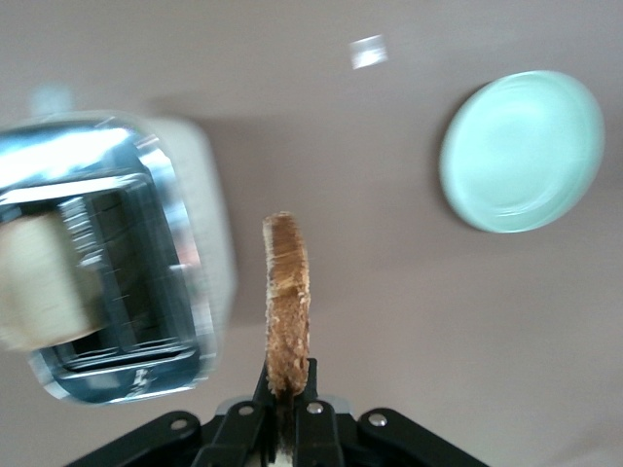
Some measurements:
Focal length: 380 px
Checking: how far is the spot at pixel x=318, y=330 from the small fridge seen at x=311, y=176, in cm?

This photo doesn't show any small fridge.

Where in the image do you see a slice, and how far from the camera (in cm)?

x=286, y=292, 13.5 cm

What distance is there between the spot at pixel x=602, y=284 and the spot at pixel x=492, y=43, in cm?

39.5 cm.

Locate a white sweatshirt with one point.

I'd need a view that shows the white sweatshirt, and this one doesn't.

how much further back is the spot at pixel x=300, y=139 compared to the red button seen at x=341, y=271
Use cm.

I don't see the red button anywhere in the frame.

